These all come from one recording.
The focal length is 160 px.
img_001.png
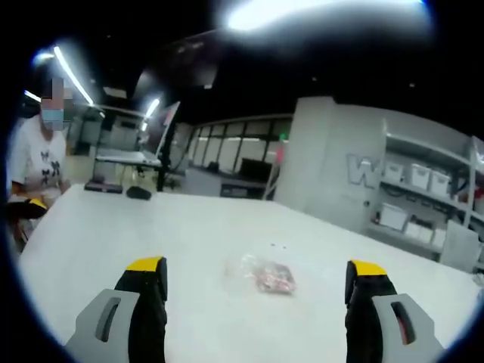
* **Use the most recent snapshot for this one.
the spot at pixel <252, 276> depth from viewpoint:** 0.26 meters
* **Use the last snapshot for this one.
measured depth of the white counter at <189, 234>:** 0.35 meters
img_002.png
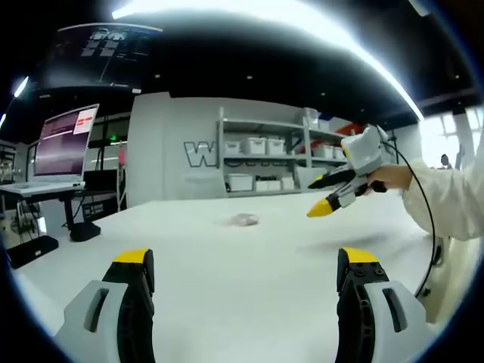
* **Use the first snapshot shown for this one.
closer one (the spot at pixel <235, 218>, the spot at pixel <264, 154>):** the spot at pixel <235, 218>
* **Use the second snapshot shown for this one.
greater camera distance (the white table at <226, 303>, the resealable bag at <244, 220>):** the resealable bag
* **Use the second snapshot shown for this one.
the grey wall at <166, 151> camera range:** 2.66 meters
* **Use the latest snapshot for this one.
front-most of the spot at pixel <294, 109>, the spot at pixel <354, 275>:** the spot at pixel <354, 275>
